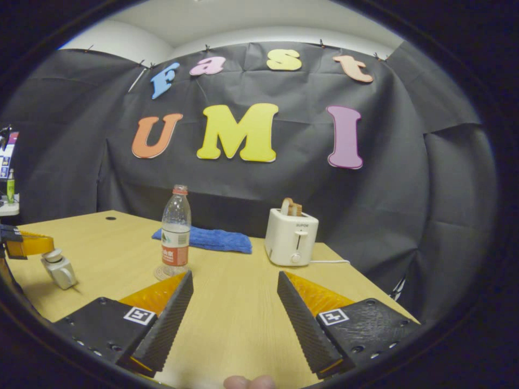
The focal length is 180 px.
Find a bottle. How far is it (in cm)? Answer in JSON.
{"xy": [175, 232], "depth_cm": 32.6}
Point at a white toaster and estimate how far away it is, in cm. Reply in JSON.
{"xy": [291, 237], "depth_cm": 47.6}
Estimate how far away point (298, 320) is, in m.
0.09
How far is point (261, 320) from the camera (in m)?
0.24
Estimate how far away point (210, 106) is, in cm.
77.4
